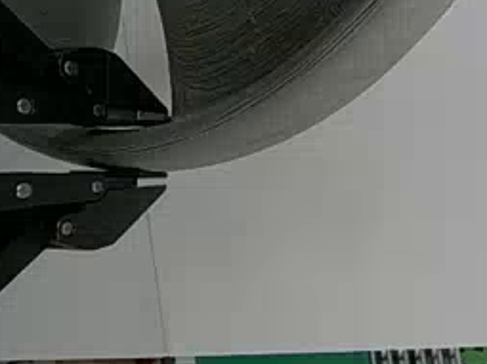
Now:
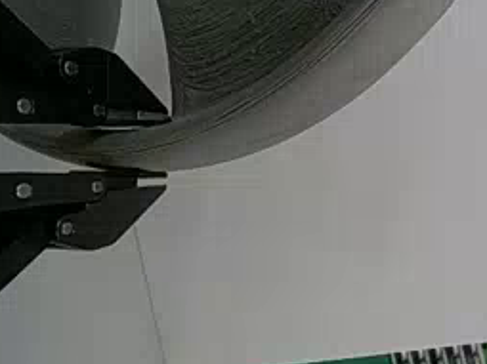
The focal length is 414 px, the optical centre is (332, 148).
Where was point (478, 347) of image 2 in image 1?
[456, 351]
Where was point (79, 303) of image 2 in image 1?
[85, 282]
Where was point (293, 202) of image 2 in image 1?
[304, 202]
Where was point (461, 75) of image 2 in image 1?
[476, 95]
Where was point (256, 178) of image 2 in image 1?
[271, 175]
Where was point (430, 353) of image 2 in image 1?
[409, 353]
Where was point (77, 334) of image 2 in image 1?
[80, 311]
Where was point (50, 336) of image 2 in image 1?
[53, 311]
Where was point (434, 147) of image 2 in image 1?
[445, 162]
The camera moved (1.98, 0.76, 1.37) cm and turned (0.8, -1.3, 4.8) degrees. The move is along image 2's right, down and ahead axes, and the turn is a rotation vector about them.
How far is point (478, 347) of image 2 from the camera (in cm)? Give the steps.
In image 1: (456, 351)
Lens distortion: small
Corrected for the turn = (456, 351) rotated by (-0.8, 1.3, -4.8) degrees = (484, 348)
Parallax in x = 484 - 478 = 6 px, too small to triangulate
Depth ≈ 97.6 cm
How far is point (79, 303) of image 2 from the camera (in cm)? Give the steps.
In image 1: (85, 282)
Lens distortion: small
Corrected for the turn = (85, 282) rotated by (-0.8, 1.3, -4.8) degrees = (109, 306)
Parallax in x = 109 - 79 = 30 px
Pixels from centre = 109 - 332 = -223 px
Depth = (focal length * move right - pixels from centre * move ahead) / parallax = (414 * 1.98 - (-223) * 1.37) / 30 = (819.72 - (-305.51)) / 30 = 1125.23 / 30 = 37.5 cm
